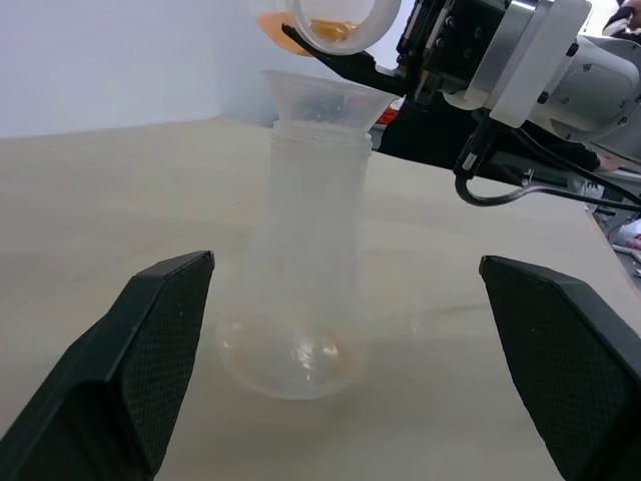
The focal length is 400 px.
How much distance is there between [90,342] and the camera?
6.1 cm

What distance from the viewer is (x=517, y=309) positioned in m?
0.084

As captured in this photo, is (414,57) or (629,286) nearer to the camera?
(414,57)

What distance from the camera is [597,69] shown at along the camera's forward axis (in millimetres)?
188

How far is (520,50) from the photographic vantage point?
0.537 ft

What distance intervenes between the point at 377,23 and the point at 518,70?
69mm

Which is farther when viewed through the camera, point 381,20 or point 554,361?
point 381,20

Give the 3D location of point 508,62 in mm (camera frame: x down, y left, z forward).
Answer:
(-78, -82, 170)

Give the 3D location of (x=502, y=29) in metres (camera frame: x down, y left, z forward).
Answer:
(-0.093, -0.079, 0.170)

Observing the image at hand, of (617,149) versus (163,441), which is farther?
(617,149)

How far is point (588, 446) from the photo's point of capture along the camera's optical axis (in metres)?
0.062

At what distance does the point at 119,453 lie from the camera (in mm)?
62

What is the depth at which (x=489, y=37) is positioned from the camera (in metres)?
0.173

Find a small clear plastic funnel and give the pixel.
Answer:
[323,98]

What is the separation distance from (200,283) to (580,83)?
0.203 m

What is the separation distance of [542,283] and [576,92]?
166 mm

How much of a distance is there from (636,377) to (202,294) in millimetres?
84

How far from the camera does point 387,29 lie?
0.189 m
